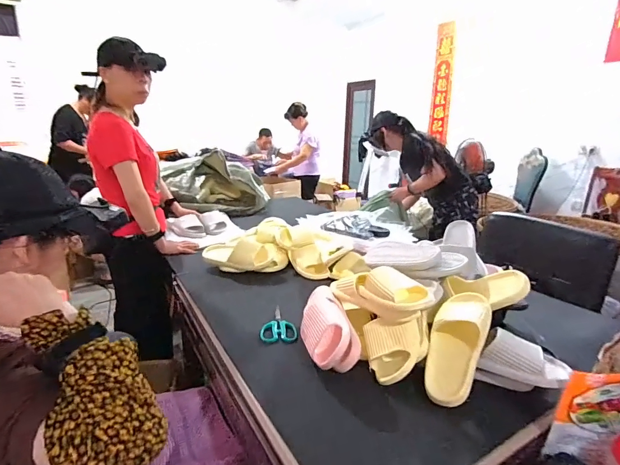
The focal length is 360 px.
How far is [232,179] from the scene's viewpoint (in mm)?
1957

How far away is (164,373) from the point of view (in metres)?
1.327

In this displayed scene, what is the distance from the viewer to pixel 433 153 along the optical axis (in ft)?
6.507

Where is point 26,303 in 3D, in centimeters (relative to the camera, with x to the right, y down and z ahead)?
(-38.9, 9.8, 49.7)

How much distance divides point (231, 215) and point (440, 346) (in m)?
1.380

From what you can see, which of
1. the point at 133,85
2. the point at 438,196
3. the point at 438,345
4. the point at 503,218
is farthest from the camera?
the point at 438,196

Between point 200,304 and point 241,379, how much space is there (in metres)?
0.330

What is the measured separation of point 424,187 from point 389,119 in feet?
1.593

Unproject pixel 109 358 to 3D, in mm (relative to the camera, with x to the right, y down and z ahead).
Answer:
(-261, 164, 471)

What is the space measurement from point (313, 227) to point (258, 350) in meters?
0.873

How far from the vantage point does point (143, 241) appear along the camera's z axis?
4.504 ft

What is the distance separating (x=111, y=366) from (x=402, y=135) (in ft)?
6.665

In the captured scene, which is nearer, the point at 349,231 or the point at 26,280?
the point at 26,280

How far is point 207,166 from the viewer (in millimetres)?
2073

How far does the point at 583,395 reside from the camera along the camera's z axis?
0.579 m

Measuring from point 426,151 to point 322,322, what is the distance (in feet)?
5.003

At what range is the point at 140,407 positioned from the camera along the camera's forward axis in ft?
1.547

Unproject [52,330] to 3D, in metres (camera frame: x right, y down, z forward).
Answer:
(-0.328, 0.125, 0.463)

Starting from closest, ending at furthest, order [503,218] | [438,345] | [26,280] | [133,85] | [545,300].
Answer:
1. [26,280]
2. [438,345]
3. [545,300]
4. [133,85]
5. [503,218]

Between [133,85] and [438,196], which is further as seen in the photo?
[438,196]

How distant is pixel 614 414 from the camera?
588 millimetres

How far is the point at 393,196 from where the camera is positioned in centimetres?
215.9

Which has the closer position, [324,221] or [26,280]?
[26,280]
